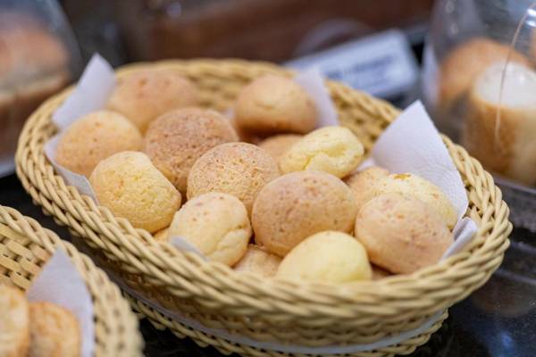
Of the woven basket rim at <241, 277> and the surface at <532, 14>, is the latter farther from the camera?
Options: Yes | No
Yes
The cheese bread ball at <301, 210> and the white label tag at <368, 63>: distance?
Options: 312 millimeters | 605 millimeters | 161 millimeters | 83 millimeters
312 millimeters
Is the distance from the camera to the white label tag smaller than the distance from the camera to the pale yellow bread roll at <506, 128>?
Options: Yes | No
No
Next, the distance between the surface at <56, 59> and the pale yellow bread roll at <506, 128>.
Options: 163 millimeters | 319 millimeters
319 millimeters
Which lies at a shorter distance from the camera: the cheese bread ball at <301, 210> or the surface at <56, 59>?
Options: the cheese bread ball at <301, 210> | the surface at <56, 59>
the cheese bread ball at <301, 210>
